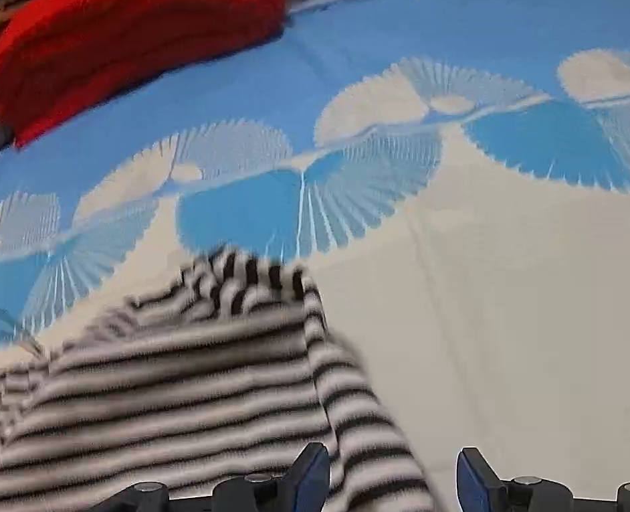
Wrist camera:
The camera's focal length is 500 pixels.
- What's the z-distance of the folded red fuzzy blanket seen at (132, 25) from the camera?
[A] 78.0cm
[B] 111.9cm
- A
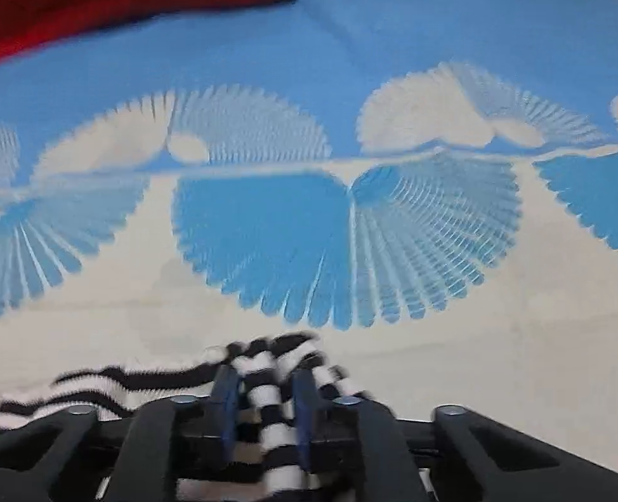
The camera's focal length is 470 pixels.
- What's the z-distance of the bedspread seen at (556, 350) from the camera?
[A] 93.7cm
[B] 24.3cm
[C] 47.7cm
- B
